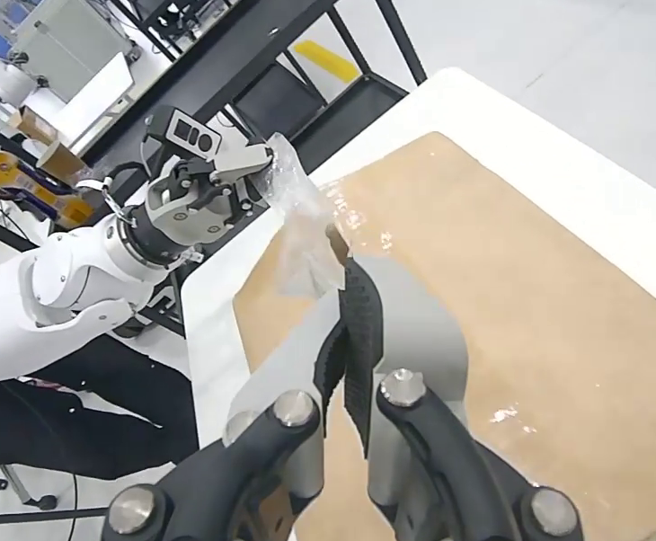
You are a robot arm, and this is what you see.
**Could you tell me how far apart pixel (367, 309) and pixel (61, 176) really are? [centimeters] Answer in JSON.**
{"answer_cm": 100.5}

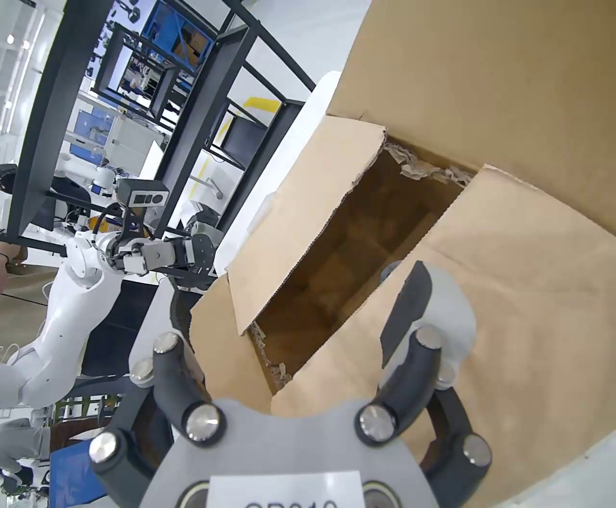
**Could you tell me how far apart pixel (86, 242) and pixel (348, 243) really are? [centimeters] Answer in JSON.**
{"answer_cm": 44.7}

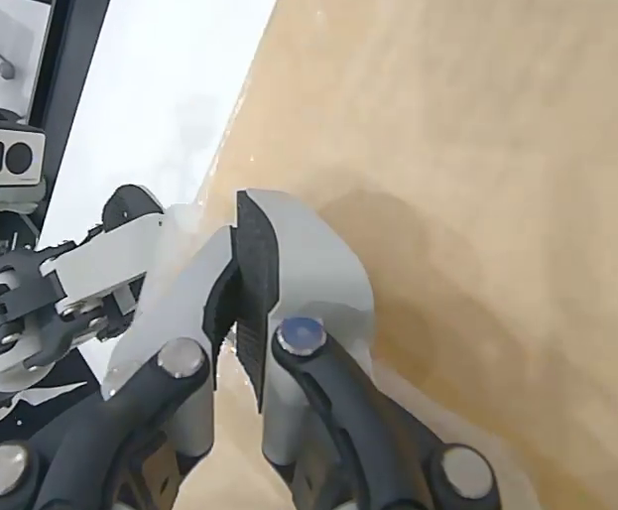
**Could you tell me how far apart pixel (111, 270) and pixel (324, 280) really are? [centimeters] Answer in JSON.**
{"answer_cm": 11.4}

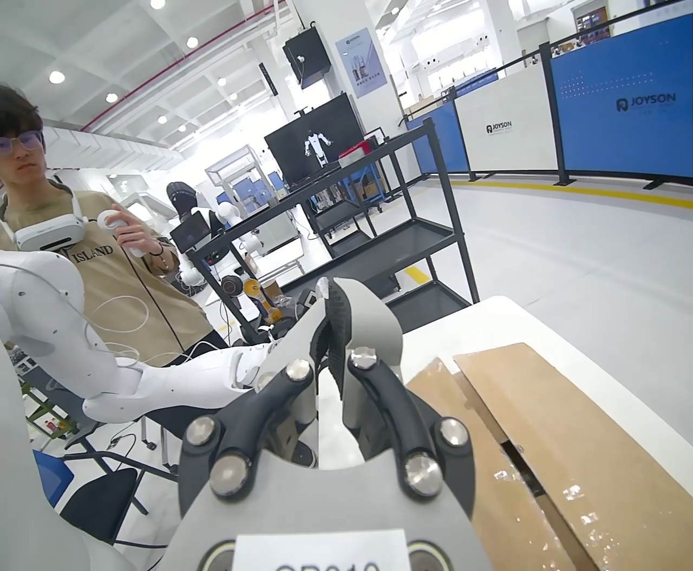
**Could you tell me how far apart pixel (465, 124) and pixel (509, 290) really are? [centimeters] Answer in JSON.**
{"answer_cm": 223.4}

